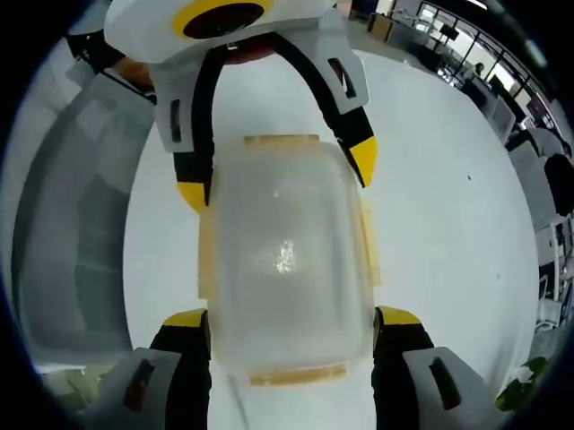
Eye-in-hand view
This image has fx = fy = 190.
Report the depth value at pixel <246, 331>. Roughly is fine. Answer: ~0.14 meters.
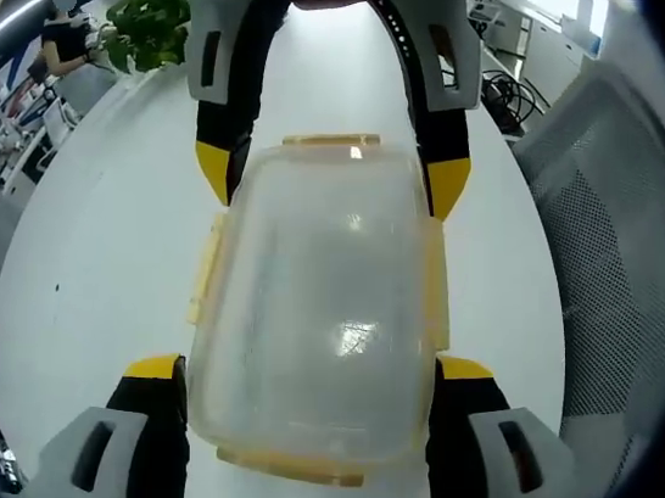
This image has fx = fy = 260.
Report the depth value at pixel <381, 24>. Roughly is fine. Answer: ~0.45 meters.
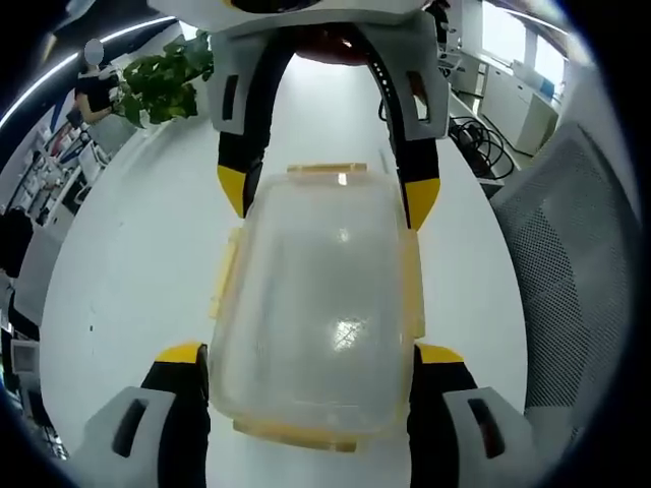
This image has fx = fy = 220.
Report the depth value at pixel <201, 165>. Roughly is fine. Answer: ~0.33 meters.
